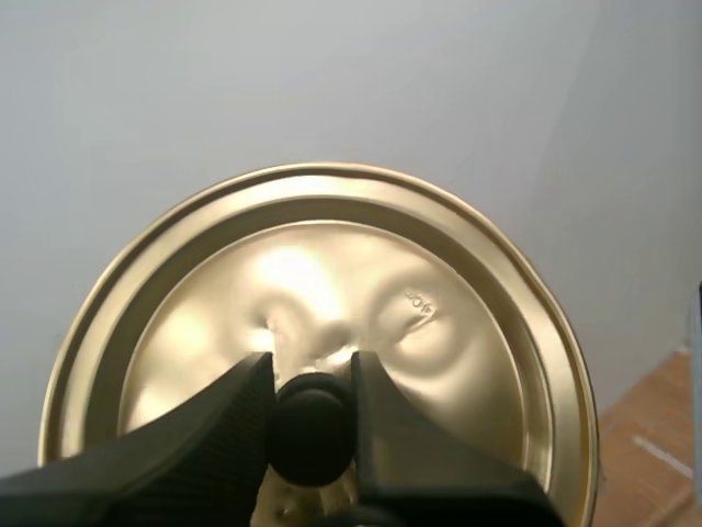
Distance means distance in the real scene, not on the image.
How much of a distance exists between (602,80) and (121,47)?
51.0 centimetres

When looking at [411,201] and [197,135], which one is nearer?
[411,201]

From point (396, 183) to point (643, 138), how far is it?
1.669ft

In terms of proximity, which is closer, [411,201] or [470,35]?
[411,201]

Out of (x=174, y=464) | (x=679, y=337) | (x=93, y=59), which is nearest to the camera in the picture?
(x=174, y=464)

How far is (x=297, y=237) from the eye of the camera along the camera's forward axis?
0.497ft

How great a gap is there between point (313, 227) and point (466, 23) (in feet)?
1.278

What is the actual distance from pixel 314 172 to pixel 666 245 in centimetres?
57.8

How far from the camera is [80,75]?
39.2 cm

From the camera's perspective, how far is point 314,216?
5.98 inches

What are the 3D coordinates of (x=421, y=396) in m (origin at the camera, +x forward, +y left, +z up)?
(0.138, -0.020, -0.043)

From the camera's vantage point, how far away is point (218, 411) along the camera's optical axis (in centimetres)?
8.5

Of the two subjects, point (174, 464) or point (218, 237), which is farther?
point (218, 237)

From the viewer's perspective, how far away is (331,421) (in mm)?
111

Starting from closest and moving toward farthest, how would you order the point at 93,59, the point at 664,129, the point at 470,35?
1. the point at 93,59
2. the point at 470,35
3. the point at 664,129

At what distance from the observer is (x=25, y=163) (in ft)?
1.271

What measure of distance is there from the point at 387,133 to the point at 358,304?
1.060 ft

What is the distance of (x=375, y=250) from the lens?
150 mm

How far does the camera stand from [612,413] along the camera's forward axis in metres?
0.587

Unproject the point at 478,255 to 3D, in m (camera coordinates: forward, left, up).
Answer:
(0.141, -0.040, 0.002)

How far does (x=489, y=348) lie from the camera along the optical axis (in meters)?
0.142

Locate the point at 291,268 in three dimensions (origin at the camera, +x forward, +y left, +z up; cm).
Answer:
(14.8, 2.3, -0.2)

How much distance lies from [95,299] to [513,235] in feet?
1.437
